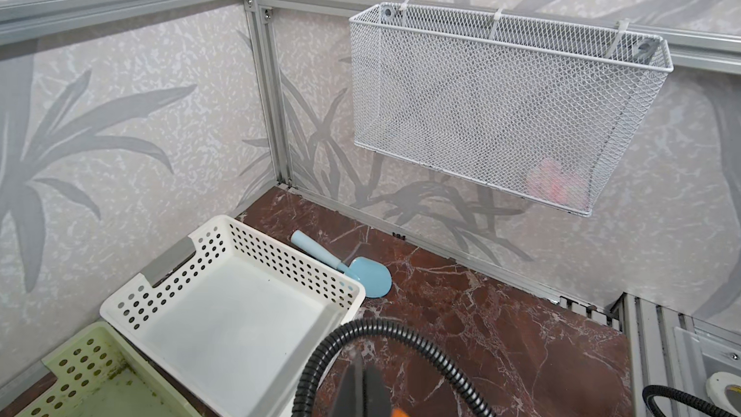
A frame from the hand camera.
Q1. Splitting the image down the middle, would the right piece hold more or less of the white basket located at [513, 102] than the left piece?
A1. more

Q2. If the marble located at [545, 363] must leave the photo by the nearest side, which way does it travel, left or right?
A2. right

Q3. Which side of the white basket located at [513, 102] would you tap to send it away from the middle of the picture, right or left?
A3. left

